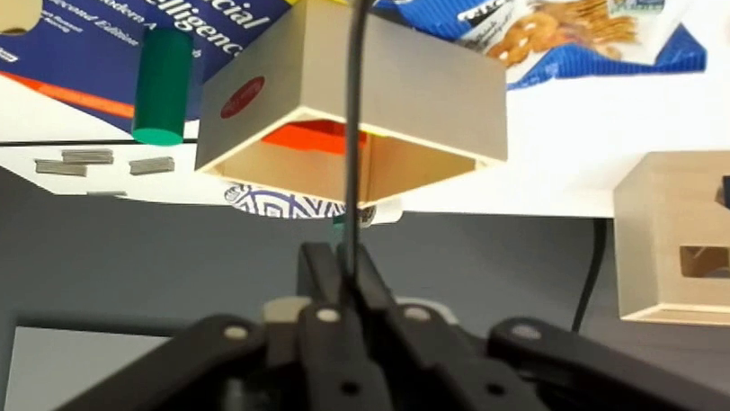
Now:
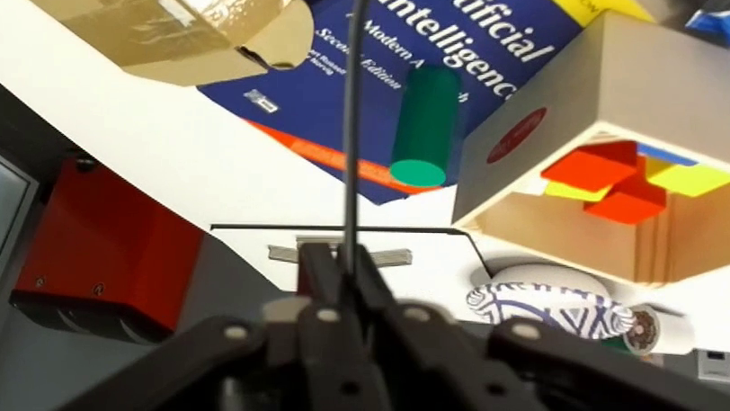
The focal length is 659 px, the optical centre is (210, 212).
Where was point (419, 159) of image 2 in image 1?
[159, 127]
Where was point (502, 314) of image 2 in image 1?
[255, 203]
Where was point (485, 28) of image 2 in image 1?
[208, 1]
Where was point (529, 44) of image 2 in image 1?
[248, 15]
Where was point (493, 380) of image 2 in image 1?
on the gripper
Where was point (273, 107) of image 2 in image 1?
[13, 57]
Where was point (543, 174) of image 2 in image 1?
[263, 139]
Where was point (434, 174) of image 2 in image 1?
[173, 138]
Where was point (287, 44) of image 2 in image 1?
[14, 13]
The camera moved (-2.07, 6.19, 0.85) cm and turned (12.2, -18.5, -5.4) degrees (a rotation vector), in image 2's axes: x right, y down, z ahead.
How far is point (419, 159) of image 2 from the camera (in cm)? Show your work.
Match in image 1: (159, 127)
Lens distortion: small
Corrected for the turn = (159, 127) rotated by (-12.2, 18.5, 5.4) degrees = (377, 274)
Shift in y = 274 - 159 = 115 px
Pixels from centre = 274 - 212 = 62 px
Depth = (focal length × move down - pixels from centre × move ahead) / shift = (659 × 6.19 - 62 × 0.85) / 115 = (4079.21 - 52.7) / 115 = 4026.51 / 115 = 35.0 cm
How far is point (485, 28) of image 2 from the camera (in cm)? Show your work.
Match in image 1: (208, 1)
Lens distortion: small
Corrected for the turn = (208, 1) rotated by (-12.2, 18.5, 5.4) degrees = (438, 152)
Shift in y = 152 - 28 = 124 px
Pixels from centre = 152 - 212 = -60 px
Depth = (focal length × move down - pixels from centre × move ahead) / shift = (659 × 6.19 - (-60) × 0.85) / 124 = (4079.21 - (-51)) / 124 = 4130.21 / 124 = 33.3 cm
